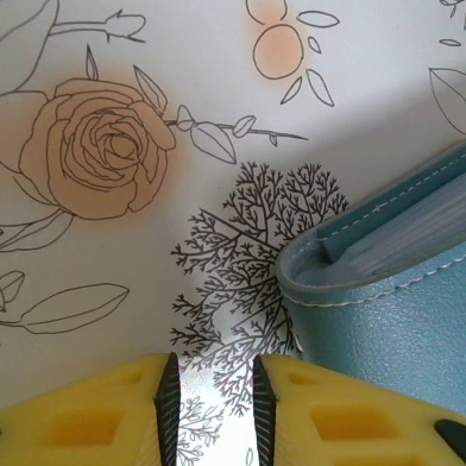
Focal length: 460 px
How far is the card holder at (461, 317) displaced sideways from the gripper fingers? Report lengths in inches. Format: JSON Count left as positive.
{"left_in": -1.9}
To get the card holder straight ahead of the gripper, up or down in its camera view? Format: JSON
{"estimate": "up"}
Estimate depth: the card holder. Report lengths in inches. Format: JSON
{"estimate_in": 3.5}
